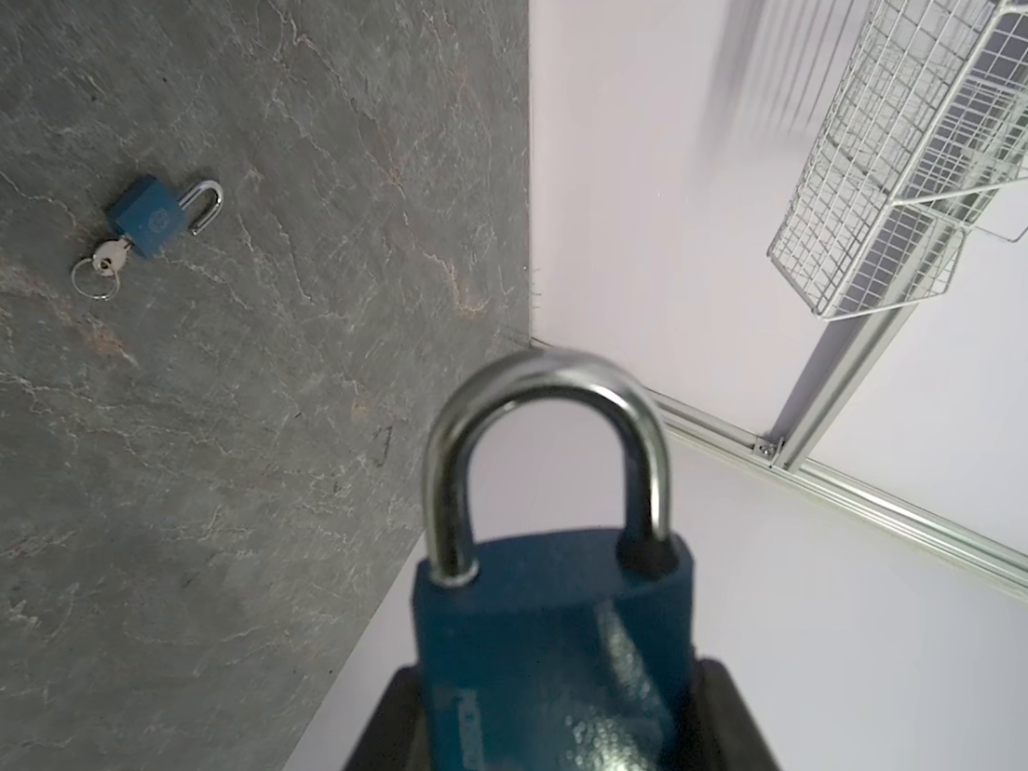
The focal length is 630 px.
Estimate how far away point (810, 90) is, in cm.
52.8
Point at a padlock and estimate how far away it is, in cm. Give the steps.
Position in the image: (554, 619)
Endpoints: (414, 584), (693, 584)
Span in pixels = 693 - 414 = 279 px
Physical span ≈ 3.7 cm
Distance from the camera = focal length * physical span / span in pixels = 630 * 3.7 / 279 = 8.4 cm
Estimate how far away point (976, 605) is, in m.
0.808
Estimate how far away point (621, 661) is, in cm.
8.0
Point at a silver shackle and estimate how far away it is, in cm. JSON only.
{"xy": [535, 374], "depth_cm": 7.8}
